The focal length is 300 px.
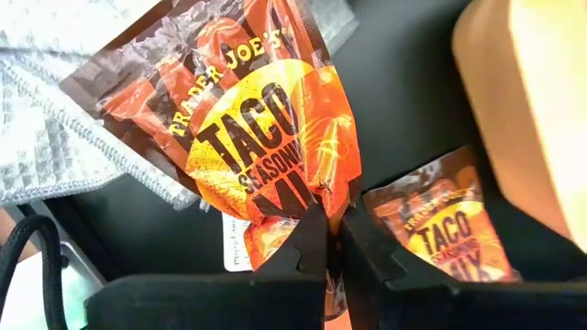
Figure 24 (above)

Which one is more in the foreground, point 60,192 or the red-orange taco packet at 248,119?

The red-orange taco packet at 248,119.

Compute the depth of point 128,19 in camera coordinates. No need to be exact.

149 mm.

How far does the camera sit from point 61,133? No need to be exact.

163 mm.

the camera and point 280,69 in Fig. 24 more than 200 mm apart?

Nope.

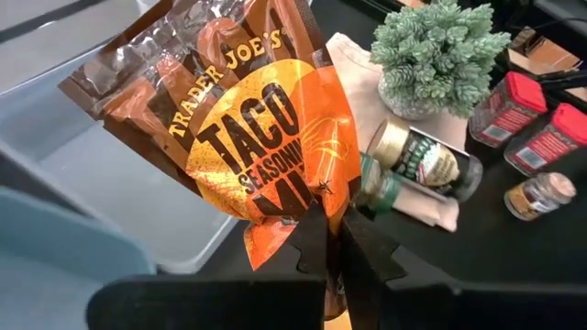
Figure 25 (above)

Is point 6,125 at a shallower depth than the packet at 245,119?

Nope.

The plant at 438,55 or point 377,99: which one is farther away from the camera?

Point 377,99.

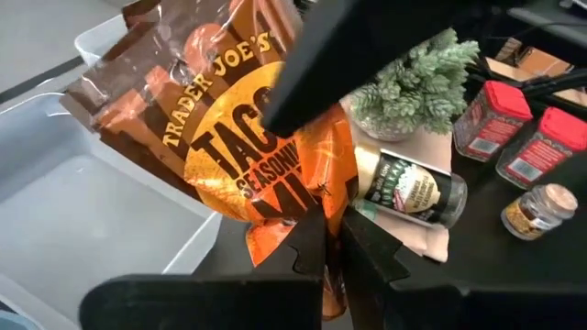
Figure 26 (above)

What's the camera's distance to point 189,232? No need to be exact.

262 mm.

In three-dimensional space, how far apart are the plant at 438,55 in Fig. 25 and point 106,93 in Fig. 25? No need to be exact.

319 mm.

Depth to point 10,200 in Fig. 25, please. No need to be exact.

164 mm.

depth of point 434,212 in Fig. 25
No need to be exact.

326 mm.

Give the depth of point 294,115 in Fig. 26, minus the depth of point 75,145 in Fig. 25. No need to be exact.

-189 mm.

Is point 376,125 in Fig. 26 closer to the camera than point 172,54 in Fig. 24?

Nope.

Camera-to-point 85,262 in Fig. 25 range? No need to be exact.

198 mm.

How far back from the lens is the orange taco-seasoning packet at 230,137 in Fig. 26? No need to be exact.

103 mm.

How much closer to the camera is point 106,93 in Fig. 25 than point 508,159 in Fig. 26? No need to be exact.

279 mm.

